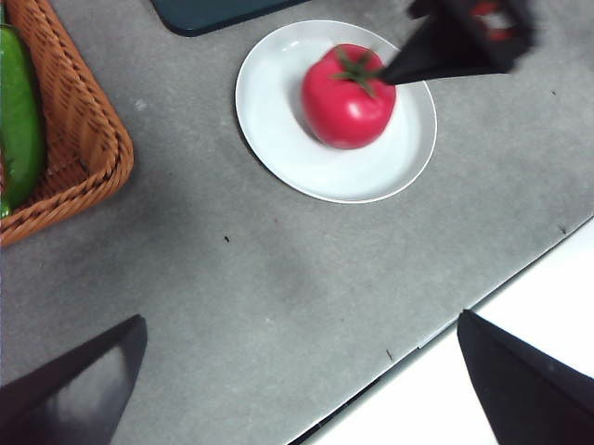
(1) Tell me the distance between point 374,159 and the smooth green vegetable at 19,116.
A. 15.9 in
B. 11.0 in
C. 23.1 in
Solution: B
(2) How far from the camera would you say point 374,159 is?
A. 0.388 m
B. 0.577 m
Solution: A
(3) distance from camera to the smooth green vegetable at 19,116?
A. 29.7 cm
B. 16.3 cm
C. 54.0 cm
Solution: A
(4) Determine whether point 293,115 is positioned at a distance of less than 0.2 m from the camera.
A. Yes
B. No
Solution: B
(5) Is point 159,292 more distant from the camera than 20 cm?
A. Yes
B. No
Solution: A
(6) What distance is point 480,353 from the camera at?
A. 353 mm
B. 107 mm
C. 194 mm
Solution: B
